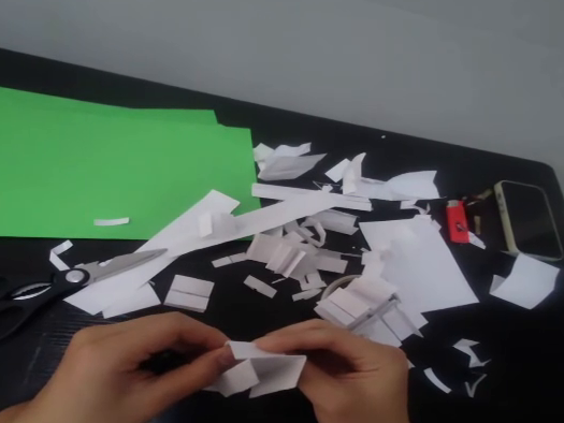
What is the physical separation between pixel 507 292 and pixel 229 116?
1.422 feet

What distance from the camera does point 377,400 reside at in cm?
18.9

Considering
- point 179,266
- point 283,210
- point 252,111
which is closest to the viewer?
point 179,266

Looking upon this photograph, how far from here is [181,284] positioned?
29.8 cm

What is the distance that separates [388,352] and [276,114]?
40.0 centimetres

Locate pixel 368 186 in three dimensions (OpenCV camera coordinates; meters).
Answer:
(0.103, -0.036, 0.445)

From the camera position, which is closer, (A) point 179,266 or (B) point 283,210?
(A) point 179,266

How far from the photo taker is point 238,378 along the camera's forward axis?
0.581ft

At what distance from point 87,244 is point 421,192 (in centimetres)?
39.5

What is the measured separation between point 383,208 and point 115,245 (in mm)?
314

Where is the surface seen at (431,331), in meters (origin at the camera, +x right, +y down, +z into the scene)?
(0.156, 0.166, 0.346)

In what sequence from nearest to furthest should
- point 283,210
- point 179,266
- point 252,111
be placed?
point 179,266
point 283,210
point 252,111

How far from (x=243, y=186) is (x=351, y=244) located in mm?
150

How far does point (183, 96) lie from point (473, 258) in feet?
1.45

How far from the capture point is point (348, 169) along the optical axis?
0.44m

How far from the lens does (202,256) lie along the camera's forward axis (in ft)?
1.07

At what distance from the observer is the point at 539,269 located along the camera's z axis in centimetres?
41.4

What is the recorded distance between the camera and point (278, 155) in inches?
15.57

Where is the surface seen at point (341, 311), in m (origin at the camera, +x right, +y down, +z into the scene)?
(0.054, 0.121, 0.301)

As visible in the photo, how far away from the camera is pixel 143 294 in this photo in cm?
27.6

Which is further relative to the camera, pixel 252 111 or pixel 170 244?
pixel 252 111

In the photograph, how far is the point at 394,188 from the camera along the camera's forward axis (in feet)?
1.51
